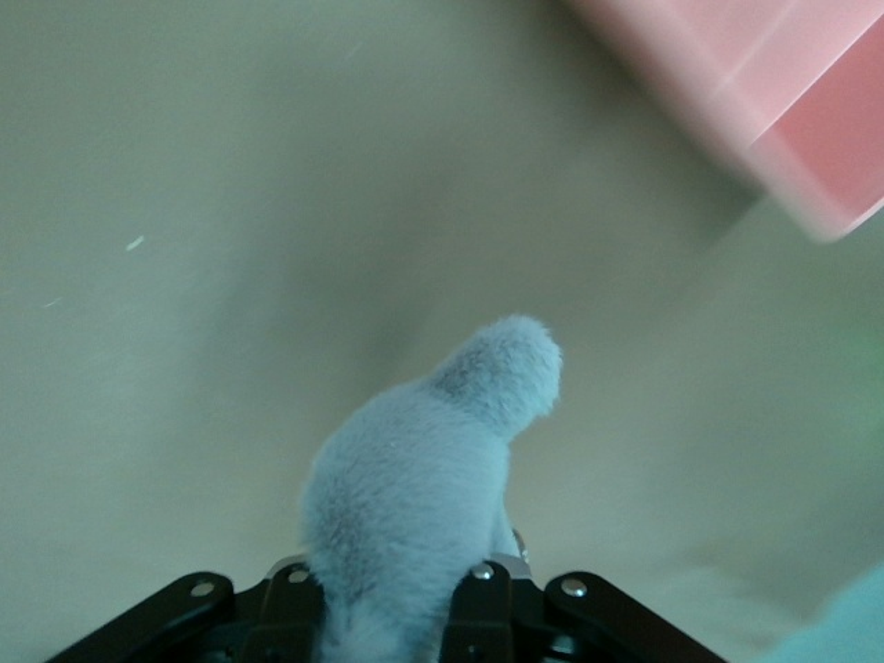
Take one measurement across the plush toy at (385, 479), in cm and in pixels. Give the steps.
Actual span ≈ 5.1 cm
Endpoints: (315, 462), (505, 509)
Span in the image = sqrt((505 - 315)^2 + (509 - 462)^2) = 196 px
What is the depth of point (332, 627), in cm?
10.3
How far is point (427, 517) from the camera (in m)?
0.12
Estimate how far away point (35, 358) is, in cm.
35.7
